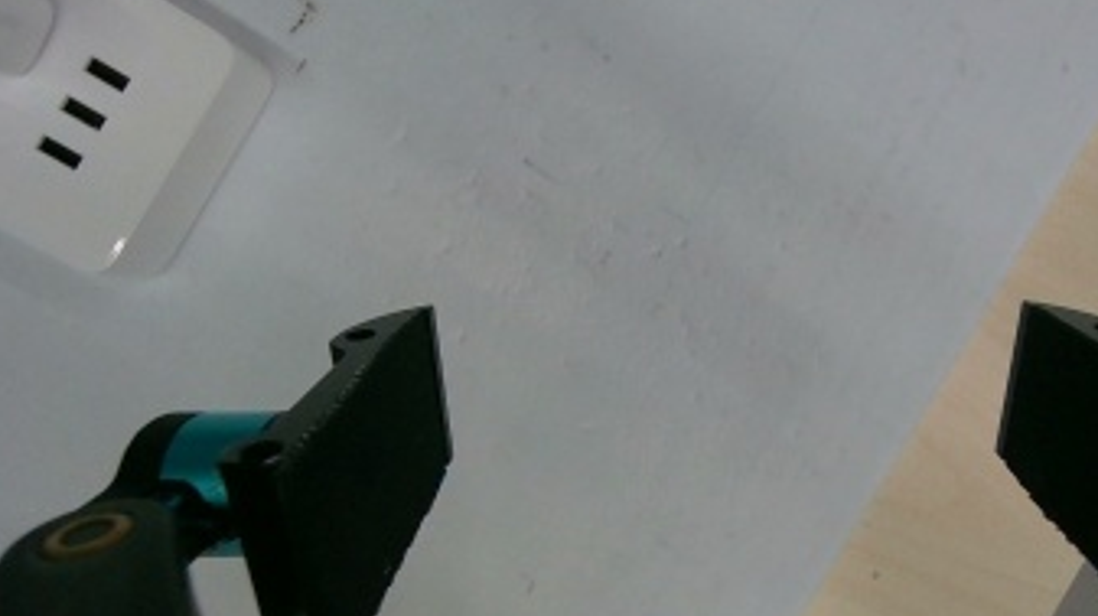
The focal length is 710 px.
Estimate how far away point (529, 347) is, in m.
0.27
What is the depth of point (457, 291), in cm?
26.4
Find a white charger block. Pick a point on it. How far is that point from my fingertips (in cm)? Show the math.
Where the fingertips would meet: at (709, 386), depth ≈ 11.2 cm
White charger block: at (105, 135), depth ≈ 21.8 cm
Forward = object depth − fingertip depth = 21.8 − 11.2 = 10.6 cm
Right of the fingertips ≈ -17.9 cm
Down from the fingertips ≈ -7.1 cm
Straight-line distance = √(forward² + right² + down²) = √(10.6² + (-17.9)² + (-7.1)²) = 22.0 cm
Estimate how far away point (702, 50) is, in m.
0.27
